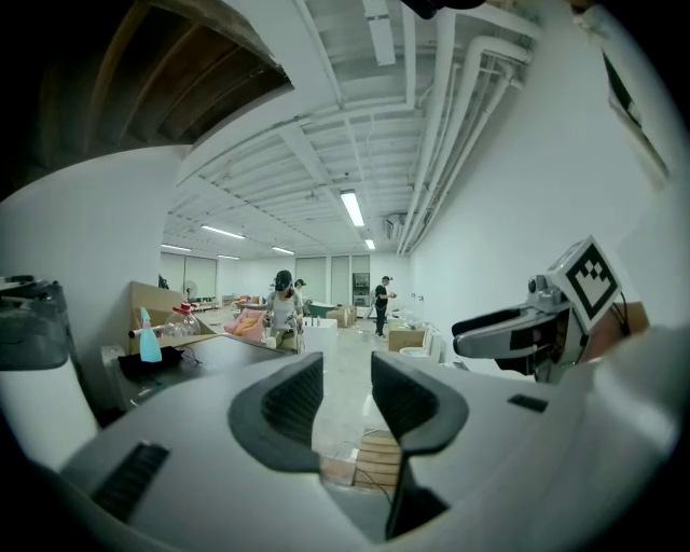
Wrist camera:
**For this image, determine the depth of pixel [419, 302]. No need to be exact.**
3.9 m, roughly.

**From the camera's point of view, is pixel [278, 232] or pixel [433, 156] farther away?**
Pixel [278, 232] is the more distant one.

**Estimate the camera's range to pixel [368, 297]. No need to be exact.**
Pixel [368, 297] sits about 4.9 m away.

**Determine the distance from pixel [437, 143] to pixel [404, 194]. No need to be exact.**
1.4 m

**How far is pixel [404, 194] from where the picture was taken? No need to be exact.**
It's about 2.4 m away.

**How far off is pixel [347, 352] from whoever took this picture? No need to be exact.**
About 3.2 m.

